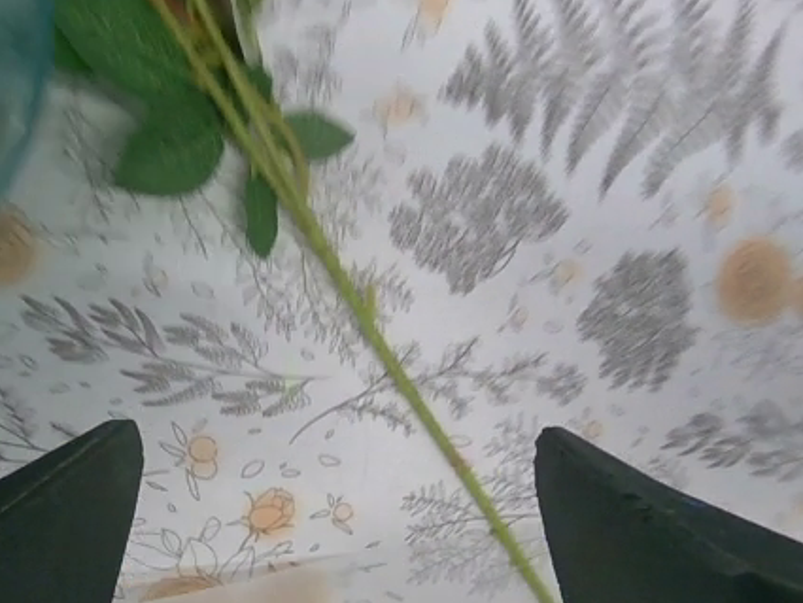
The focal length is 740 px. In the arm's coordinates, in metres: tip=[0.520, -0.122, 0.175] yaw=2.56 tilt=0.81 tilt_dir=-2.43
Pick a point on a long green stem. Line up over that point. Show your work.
Long green stem: pixel (288, 180)
Going straight down, the gripper lands at: (236, 360)
Error right in the image ≈ 0.016 m
Error up in the image ≈ 0.065 m
Image right, in the arm's axes = (cos(yaw), sin(yaw)) = (cos(2.56), sin(2.56)) = (-0.836, 0.549)
Image up, in the arm's axes = (-sin(yaw), cos(yaw)) = (-0.549, -0.836)
Move = error right × image right + error up × image up = 0.016 × (-0.836, 0.549) + 0.065 × (-0.549, -0.836) = (-0.049, -0.046) m
New position = tip + move = (0.520, -0.122) + (-0.049, -0.046) = (0.471, -0.168) m
Distance to move = √((-0.049)² + (-0.046)²) = 0.067 m
Already lined up (within 0.02 m)? 0.067 ≥ 0.02, so no
